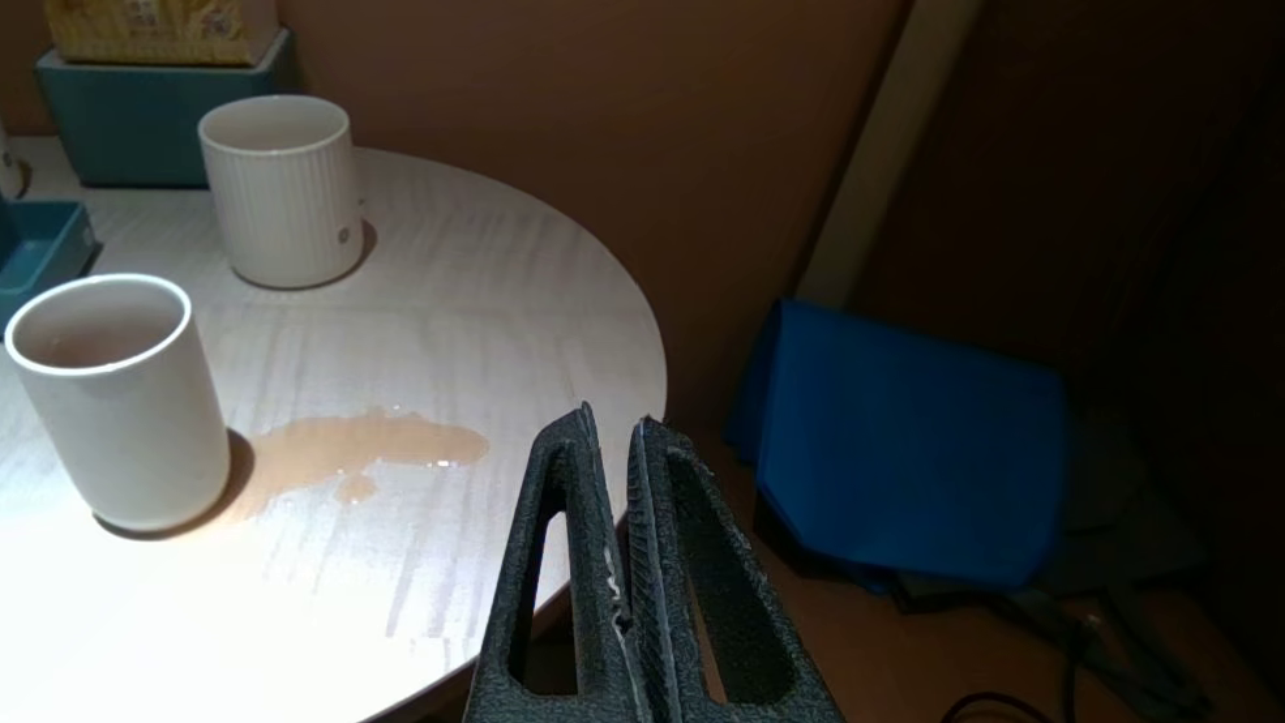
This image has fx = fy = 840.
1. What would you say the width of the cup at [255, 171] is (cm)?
about 8.6 centimeters
